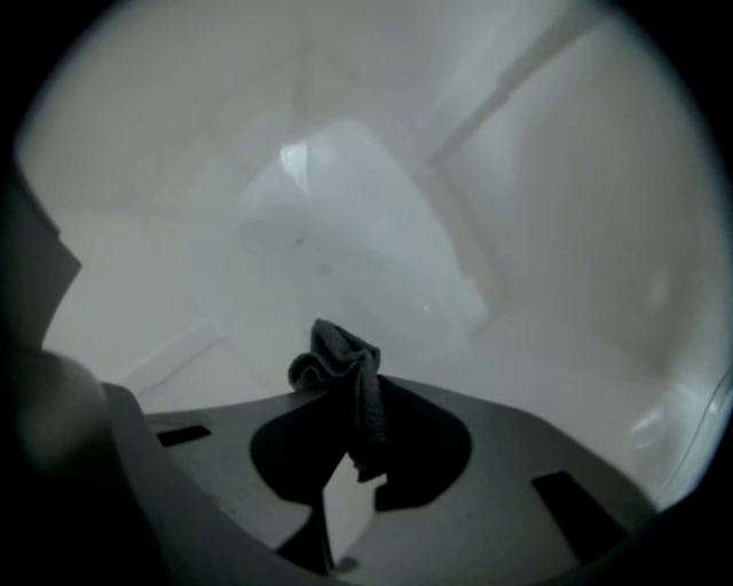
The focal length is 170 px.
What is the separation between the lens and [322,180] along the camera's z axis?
97 mm

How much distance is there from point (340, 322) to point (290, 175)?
101 millimetres

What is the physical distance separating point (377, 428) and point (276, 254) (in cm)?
11.7

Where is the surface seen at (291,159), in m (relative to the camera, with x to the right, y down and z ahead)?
(-0.048, -0.087, 0.091)

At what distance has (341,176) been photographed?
98 mm

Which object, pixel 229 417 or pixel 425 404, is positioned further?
pixel 425 404

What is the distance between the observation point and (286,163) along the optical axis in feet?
0.298

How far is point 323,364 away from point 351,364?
1.8 cm

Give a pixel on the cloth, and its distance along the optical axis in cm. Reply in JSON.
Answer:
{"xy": [340, 363], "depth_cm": 10.4}

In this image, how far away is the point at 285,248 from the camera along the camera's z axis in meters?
0.103

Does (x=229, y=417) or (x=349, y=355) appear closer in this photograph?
(x=229, y=417)

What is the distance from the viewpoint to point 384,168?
9.9 cm

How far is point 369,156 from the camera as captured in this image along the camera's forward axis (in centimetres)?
9.6

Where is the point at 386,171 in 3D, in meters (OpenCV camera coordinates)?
(0.014, -0.081, 0.100)

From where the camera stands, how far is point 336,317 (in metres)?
0.110

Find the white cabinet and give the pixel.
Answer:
(378,228)

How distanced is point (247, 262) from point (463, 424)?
0.470 ft

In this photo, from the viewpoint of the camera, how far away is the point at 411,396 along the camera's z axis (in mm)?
74
